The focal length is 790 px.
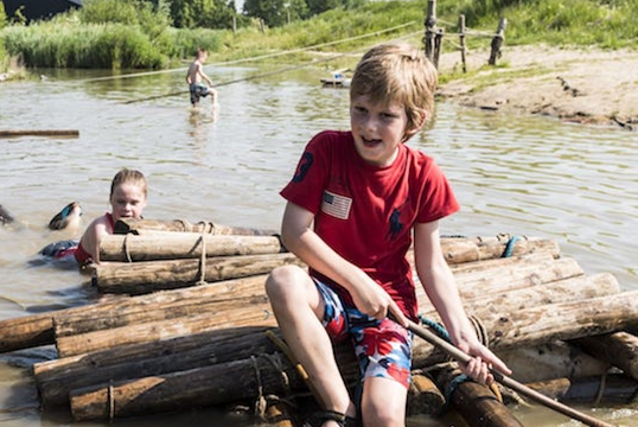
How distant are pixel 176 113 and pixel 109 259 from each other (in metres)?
11.6

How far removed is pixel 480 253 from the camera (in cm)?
491

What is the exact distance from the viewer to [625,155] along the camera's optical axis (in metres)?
10.3

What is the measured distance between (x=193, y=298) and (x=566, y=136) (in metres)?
9.37

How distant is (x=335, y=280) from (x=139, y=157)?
791cm

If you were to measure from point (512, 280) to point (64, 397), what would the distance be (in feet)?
7.78

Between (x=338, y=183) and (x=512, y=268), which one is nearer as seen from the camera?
(x=338, y=183)

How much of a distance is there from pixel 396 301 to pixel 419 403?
475 mm

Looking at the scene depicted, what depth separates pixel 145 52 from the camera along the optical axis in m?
31.6

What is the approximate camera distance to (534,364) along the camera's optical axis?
12.7ft

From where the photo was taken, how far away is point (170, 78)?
87.1ft

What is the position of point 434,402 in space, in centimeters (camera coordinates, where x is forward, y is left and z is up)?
(345, -51, -83)

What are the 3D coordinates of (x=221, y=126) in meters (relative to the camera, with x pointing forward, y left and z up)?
(14.11, 1.74, 1.55)

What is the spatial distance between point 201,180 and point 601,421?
20.7 feet

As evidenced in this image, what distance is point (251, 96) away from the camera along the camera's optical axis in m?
20.0

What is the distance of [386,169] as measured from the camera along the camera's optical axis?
3.28 meters

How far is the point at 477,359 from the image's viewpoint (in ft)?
10.2

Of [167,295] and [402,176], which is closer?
[402,176]

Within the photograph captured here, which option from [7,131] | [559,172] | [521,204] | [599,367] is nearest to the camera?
[599,367]

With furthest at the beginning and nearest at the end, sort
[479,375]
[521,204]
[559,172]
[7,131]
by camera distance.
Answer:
[7,131] > [559,172] > [521,204] > [479,375]

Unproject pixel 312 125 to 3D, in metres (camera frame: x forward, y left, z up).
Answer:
(14.12, 0.12, 1.58)

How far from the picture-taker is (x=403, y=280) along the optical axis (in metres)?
3.40

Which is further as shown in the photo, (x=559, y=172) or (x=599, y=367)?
(x=559, y=172)
